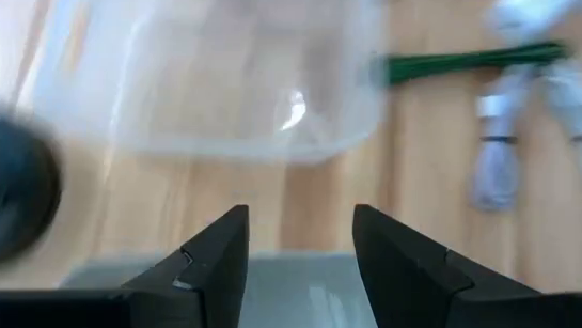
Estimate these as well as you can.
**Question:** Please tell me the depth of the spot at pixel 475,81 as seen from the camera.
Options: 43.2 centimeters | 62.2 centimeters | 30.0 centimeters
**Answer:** 30.0 centimeters

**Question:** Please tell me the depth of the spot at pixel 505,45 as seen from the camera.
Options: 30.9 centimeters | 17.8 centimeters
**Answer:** 30.9 centimeters

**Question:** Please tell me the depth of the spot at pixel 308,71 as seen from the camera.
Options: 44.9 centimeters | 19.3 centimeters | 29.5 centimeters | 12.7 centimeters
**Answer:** 29.5 centimeters

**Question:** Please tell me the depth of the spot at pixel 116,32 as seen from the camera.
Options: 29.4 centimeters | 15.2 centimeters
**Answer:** 29.4 centimeters

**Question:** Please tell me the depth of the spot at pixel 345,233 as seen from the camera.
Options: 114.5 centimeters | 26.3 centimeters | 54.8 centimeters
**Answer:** 26.3 centimeters

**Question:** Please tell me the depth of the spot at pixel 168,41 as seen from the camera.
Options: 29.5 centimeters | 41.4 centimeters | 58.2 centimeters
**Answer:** 29.5 centimeters

